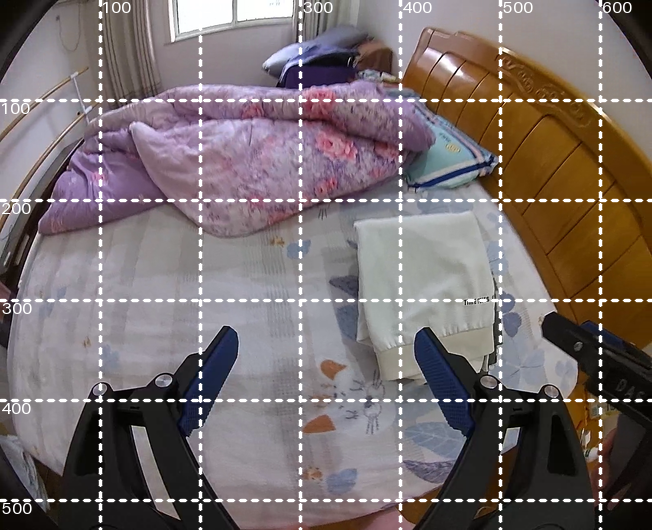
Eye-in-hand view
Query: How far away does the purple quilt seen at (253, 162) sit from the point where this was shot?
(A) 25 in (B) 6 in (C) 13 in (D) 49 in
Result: (A)
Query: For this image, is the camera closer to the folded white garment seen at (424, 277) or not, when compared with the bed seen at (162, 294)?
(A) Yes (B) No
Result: (A)
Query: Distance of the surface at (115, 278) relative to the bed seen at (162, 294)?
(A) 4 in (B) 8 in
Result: (B)
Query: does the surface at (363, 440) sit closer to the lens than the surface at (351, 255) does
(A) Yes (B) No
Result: (A)
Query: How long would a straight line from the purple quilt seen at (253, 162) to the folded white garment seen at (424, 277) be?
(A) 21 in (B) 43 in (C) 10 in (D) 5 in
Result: (A)
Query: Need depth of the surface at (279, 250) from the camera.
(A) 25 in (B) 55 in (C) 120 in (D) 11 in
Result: (A)
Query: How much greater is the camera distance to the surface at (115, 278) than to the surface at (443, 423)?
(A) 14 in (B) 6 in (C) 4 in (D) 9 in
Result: (C)
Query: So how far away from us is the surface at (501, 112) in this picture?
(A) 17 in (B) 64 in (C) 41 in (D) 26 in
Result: (D)
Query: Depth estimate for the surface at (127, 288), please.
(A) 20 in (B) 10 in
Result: (A)
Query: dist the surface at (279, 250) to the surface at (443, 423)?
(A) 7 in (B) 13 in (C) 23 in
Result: (C)
